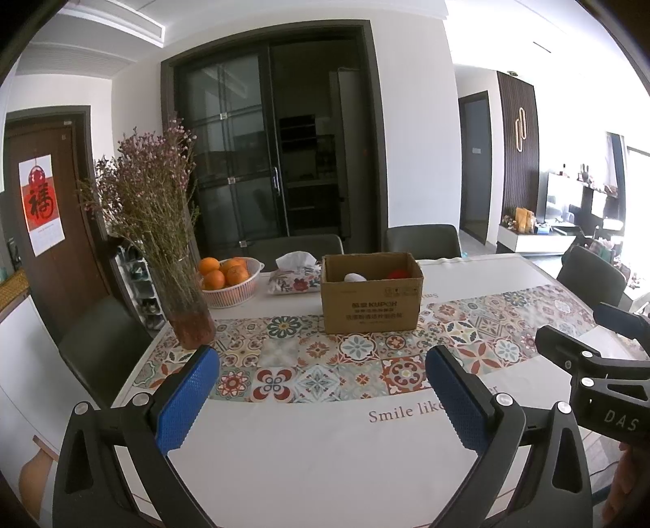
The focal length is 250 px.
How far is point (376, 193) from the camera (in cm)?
170.2
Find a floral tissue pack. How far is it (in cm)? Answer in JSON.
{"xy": [295, 275], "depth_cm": 79.8}
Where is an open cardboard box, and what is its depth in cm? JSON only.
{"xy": [369, 303], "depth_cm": 55.8}
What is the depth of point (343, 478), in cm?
29.2
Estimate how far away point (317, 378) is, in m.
0.49
